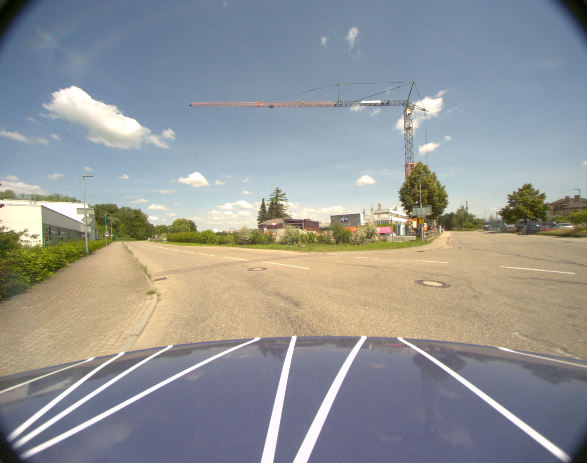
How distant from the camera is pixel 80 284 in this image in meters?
6.82

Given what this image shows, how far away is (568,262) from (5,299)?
18344mm

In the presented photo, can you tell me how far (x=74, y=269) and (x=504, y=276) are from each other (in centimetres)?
1789

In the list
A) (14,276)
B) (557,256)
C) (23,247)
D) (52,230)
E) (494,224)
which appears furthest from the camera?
(494,224)

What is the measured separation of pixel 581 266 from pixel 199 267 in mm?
15546

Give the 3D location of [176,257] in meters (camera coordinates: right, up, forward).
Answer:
(-8.76, -1.77, 15.24)

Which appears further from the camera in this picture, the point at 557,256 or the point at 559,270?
the point at 557,256

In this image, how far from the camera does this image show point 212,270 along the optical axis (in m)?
9.36

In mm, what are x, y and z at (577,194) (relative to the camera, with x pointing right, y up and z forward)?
(41710, 5855, 30355)

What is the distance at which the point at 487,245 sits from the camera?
16444 millimetres

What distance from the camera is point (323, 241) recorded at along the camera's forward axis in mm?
22759

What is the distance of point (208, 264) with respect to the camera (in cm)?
1118

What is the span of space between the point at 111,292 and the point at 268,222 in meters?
63.1

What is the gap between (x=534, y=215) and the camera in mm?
39370

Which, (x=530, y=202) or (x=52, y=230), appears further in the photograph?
(x=530, y=202)

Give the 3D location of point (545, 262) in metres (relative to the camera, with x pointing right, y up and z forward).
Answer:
(10.60, -1.21, 8.71)

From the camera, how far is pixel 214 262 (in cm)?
1199

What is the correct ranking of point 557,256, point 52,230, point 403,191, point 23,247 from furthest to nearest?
1. point 403,191
2. point 52,230
3. point 557,256
4. point 23,247

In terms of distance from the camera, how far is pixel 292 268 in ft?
30.4

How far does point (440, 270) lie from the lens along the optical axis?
7683 millimetres

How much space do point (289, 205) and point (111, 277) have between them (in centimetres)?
7103

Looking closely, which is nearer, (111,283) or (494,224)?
(111,283)

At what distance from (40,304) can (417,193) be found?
35372 mm
